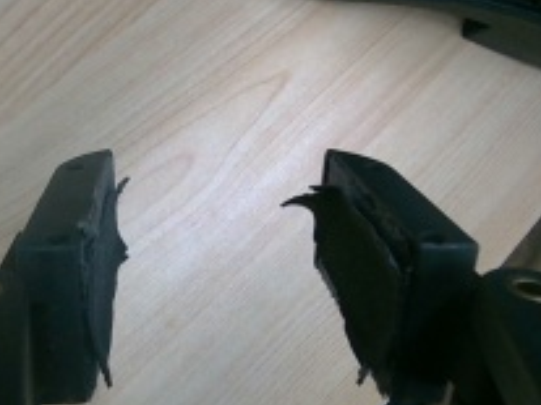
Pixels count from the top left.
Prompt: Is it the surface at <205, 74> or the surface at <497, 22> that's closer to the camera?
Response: surface at <205, 74>

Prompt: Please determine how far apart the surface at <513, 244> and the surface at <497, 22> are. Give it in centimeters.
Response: 9.5

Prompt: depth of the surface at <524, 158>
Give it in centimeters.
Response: 27.0

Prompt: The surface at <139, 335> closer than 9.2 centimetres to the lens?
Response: nope

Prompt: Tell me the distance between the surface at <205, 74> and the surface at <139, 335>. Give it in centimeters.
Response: 9.3

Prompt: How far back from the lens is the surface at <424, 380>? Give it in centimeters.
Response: 8.9

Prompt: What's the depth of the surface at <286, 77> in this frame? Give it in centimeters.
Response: 21.4

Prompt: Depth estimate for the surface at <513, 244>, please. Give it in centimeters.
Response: 26.6

